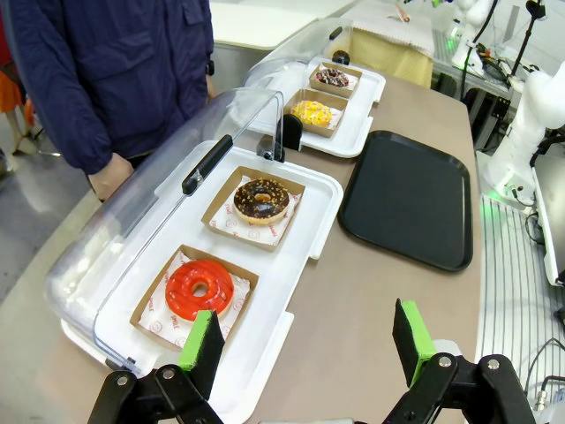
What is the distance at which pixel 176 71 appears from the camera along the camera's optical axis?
613 millimetres

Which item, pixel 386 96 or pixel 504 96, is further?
pixel 504 96

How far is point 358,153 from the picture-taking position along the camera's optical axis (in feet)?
2.145

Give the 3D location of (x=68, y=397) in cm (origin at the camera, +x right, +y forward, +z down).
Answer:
(-30.0, 32.5, 25.4)

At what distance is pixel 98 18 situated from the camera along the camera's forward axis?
409mm

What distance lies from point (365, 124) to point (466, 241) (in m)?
0.353

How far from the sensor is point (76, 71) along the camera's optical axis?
1.483 ft

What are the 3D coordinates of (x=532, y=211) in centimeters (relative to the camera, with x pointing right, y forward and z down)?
(80.6, 80.8, -1.7)

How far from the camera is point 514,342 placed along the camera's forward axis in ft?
1.789

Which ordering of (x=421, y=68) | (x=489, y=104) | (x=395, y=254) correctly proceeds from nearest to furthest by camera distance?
1. (x=395, y=254)
2. (x=421, y=68)
3. (x=489, y=104)

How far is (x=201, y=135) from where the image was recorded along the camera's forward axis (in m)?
0.390

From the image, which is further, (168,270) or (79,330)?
(168,270)

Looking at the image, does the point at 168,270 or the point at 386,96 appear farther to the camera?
the point at 386,96

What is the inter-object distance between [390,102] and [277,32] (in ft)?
2.033

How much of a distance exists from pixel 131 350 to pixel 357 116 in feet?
2.338

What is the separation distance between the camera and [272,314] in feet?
1.431

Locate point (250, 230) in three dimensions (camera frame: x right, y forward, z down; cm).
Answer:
(-5.3, 52.6, 2.2)

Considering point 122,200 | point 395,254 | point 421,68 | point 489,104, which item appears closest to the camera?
point 122,200

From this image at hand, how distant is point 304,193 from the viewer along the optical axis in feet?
1.887

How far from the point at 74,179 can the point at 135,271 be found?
1.633 metres

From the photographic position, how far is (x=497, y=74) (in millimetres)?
1288

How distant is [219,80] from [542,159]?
1.275m

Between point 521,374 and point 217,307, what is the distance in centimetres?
64.5
